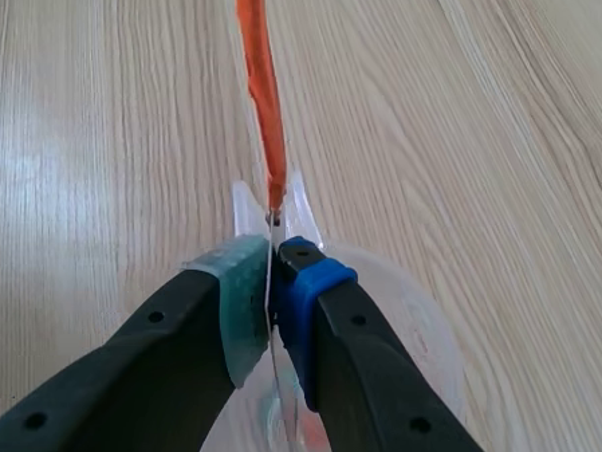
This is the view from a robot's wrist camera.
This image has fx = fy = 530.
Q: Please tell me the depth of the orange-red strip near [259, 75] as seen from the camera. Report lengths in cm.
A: 10.7
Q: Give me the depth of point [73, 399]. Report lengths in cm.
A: 6.8
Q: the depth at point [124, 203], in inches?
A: 11.7
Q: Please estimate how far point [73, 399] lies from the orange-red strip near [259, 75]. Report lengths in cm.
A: 6.9
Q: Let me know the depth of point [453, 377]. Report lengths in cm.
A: 23.8
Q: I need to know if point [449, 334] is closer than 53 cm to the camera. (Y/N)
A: Y.
